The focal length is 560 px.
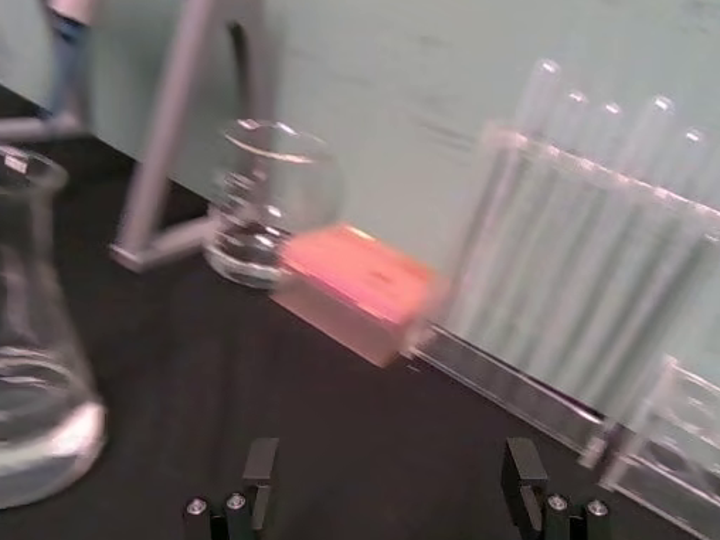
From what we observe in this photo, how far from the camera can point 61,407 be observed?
26.5cm

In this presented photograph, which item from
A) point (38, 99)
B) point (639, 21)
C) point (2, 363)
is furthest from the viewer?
point (38, 99)

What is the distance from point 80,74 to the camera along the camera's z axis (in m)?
0.659

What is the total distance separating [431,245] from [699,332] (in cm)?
21.0

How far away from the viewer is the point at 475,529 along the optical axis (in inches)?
12.13

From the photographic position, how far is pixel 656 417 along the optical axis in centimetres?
35.6

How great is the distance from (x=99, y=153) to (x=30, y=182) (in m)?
0.450

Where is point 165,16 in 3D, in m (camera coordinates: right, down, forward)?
(-0.199, -0.260, 0.574)

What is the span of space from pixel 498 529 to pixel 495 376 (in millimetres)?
148

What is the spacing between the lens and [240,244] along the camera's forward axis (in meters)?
0.454

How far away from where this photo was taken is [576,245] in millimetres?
409

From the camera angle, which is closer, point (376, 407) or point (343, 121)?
point (376, 407)

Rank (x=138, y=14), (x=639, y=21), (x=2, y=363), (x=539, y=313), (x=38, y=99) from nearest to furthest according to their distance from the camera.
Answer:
(x=2, y=363) < (x=639, y=21) < (x=539, y=313) < (x=138, y=14) < (x=38, y=99)

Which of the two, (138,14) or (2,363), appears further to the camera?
(138,14)

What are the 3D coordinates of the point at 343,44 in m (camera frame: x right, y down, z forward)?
(-0.014, -0.190, 0.472)

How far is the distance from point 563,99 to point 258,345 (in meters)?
0.278

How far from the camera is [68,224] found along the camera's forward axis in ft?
1.581

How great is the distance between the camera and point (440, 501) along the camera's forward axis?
0.319 metres

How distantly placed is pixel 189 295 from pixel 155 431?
0.475ft

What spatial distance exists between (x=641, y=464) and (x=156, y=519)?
29.7cm

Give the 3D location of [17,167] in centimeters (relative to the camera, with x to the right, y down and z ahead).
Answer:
(-14.1, -4.2, 23.0)

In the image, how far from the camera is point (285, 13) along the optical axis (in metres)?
0.495
